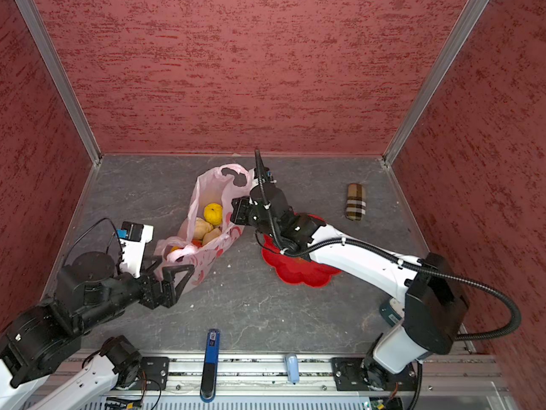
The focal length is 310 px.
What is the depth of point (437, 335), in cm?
45.2
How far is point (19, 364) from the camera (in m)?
0.398
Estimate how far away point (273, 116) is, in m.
1.124
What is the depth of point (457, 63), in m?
0.921
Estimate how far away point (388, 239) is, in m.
1.017
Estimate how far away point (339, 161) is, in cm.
123.2
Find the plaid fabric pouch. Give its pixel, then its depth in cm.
(356, 203), 105.6 cm
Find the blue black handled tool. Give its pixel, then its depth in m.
(214, 335), 0.781 m
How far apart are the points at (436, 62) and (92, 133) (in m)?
1.216
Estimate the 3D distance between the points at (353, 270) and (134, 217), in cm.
75.2
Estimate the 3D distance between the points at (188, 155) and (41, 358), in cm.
92.4
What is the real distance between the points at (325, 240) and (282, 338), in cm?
40.3
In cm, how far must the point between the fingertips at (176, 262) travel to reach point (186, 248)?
5.9
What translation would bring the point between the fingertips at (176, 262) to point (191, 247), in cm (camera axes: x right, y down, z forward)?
3.6, -3.7, -3.5
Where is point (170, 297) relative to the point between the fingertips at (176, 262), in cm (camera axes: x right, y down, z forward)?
0.8, 3.4, -9.8
